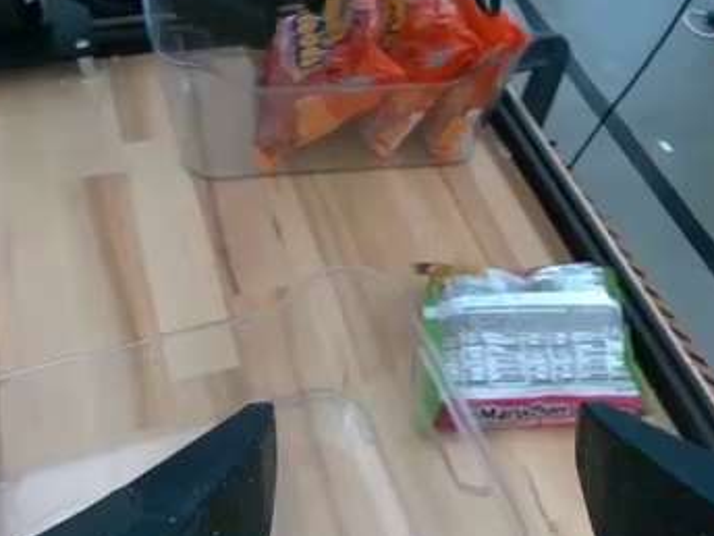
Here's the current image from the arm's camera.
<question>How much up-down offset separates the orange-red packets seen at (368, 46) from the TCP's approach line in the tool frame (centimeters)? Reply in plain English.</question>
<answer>The orange-red packets seen at (368, 46) is 6 centimeters up.</answer>
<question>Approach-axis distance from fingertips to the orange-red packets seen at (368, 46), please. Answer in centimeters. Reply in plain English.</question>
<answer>Something like 41 centimeters.</answer>
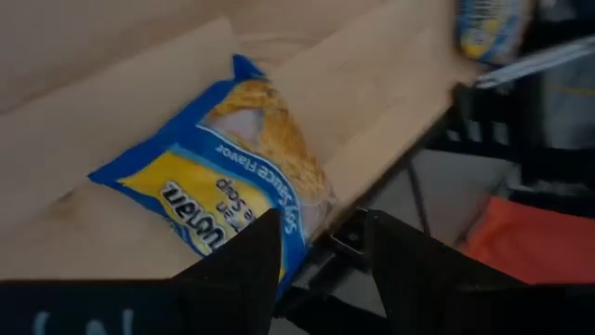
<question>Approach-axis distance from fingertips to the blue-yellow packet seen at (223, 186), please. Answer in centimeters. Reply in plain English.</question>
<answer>Something like 7 centimeters.</answer>
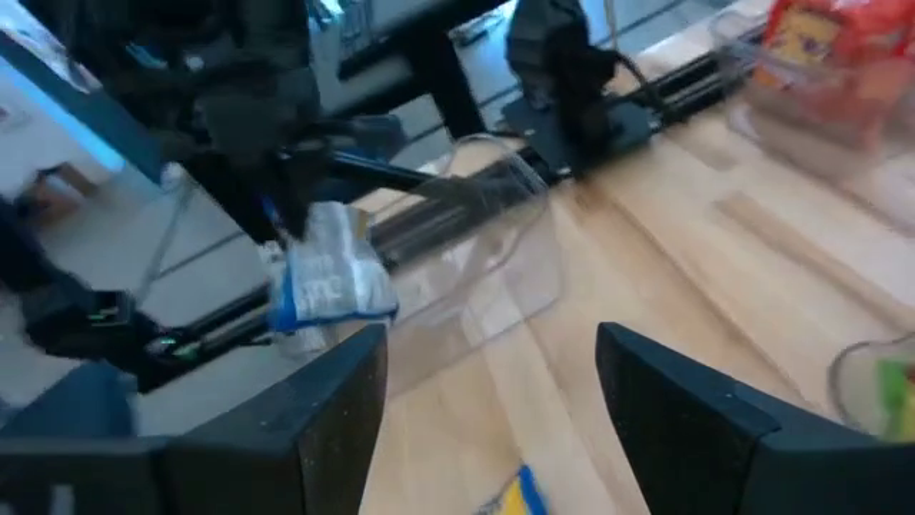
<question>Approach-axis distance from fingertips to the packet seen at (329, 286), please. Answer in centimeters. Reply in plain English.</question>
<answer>Something like 27 centimeters.</answer>
